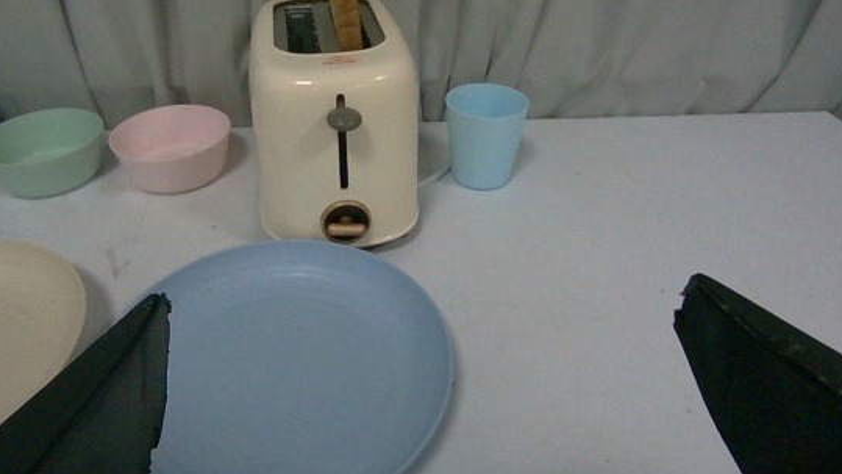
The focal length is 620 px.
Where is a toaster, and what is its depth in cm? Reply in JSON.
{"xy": [335, 111], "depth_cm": 43.0}
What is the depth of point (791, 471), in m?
0.078
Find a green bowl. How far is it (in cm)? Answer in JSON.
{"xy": [50, 161], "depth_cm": 57.6}
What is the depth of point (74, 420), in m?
0.071
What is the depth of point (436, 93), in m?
0.686
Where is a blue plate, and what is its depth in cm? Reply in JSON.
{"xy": [310, 376], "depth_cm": 40.4}
